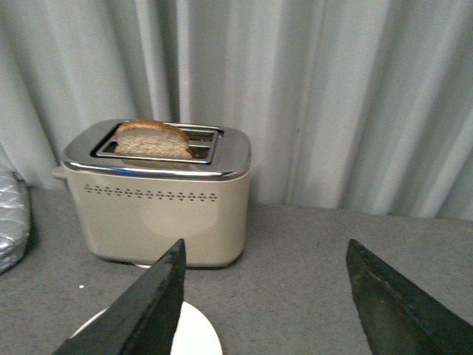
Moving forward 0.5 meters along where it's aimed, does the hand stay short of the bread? No
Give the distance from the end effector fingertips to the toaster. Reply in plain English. It's 0.308 meters.
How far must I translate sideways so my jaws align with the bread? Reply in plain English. Just about 0.118 meters left.
